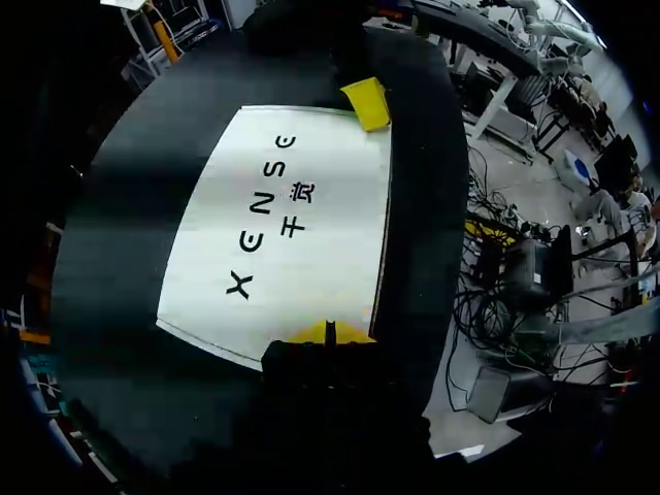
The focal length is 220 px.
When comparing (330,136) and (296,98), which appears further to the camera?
(296,98)

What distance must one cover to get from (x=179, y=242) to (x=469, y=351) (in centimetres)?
100.0

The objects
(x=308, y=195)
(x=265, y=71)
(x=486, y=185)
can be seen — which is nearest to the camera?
(x=308, y=195)

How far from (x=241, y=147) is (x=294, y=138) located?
0.043 m

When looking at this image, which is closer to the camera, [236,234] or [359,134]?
[236,234]

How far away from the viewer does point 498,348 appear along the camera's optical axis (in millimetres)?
658

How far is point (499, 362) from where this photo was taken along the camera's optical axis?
629 mm

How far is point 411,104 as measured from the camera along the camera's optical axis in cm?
21.6

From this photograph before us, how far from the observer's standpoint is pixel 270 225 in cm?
13.3

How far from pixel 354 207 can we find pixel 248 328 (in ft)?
0.315

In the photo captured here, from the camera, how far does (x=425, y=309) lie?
0.152 meters

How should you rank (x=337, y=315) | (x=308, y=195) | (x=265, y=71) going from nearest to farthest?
1. (x=337, y=315)
2. (x=308, y=195)
3. (x=265, y=71)

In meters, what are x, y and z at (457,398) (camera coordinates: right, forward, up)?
(0.540, 0.640, -0.673)

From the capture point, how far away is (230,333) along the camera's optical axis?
112 mm

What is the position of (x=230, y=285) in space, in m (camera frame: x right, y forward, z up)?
(-0.058, 0.115, -0.025)

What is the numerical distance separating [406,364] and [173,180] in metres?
0.285

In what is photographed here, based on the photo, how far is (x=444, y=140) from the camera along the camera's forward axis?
200 millimetres

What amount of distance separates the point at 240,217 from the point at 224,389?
0.138m

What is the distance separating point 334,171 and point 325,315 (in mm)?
92

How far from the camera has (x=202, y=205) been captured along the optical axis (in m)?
0.139

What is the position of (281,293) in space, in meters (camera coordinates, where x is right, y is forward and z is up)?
(-0.027, 0.113, -0.027)

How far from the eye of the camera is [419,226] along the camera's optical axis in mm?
171
